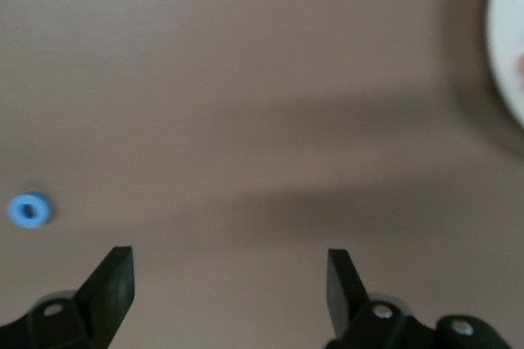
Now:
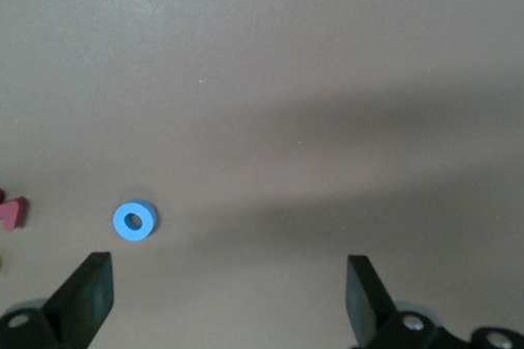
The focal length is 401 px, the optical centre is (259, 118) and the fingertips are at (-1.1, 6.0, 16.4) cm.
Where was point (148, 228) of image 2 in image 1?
[44, 217]
